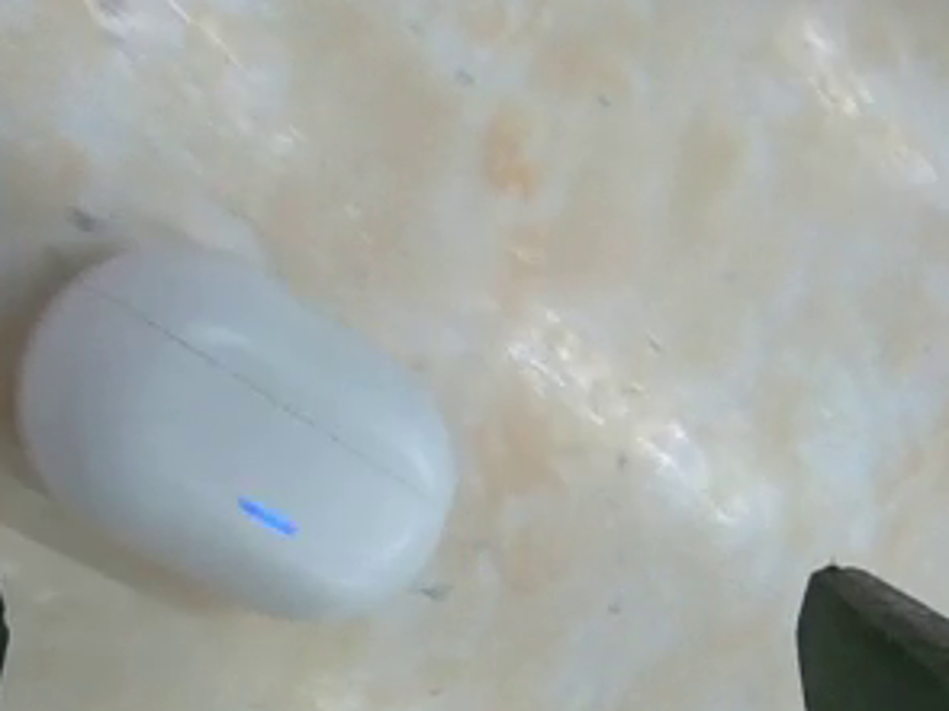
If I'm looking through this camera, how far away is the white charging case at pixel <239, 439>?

Approximately 7.0 in.

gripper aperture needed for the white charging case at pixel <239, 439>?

Approximately 1.5 in.

